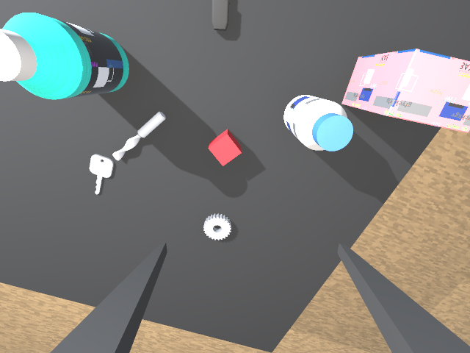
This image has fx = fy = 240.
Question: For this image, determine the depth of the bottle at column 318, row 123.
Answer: approximately 19.8 cm

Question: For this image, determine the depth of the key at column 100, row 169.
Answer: approximately 30.8 cm

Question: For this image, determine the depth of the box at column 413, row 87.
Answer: approximately 18.7 cm

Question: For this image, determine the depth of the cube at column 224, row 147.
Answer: approximately 27.2 cm

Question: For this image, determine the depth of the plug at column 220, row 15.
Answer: approximately 23.4 cm

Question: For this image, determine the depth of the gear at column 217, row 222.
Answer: approximately 33.3 cm

